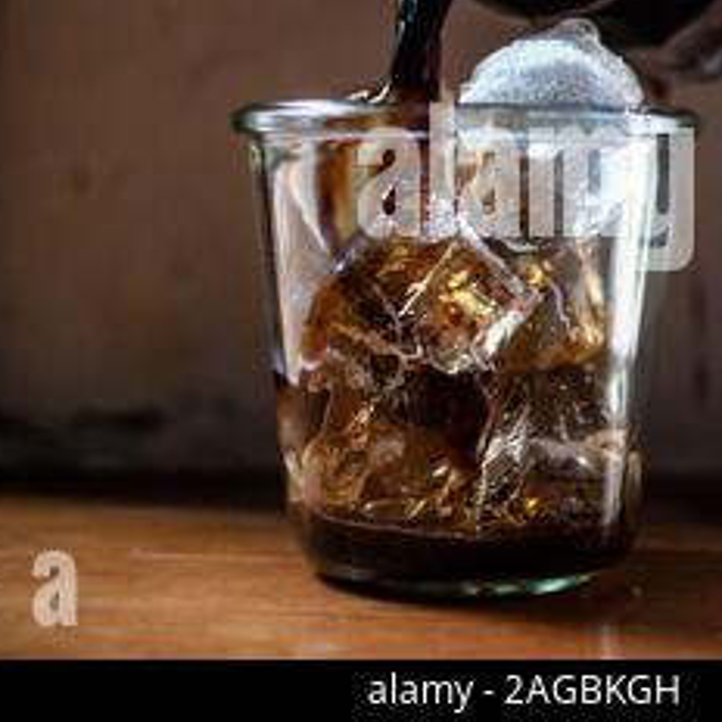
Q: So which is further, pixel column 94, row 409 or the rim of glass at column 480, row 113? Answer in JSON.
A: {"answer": "pixel column 94, row 409"}
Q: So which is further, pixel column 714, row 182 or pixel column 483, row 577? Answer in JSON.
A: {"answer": "pixel column 714, row 182"}
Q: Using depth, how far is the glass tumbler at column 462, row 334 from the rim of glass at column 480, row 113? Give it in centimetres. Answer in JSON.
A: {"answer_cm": 4.1}
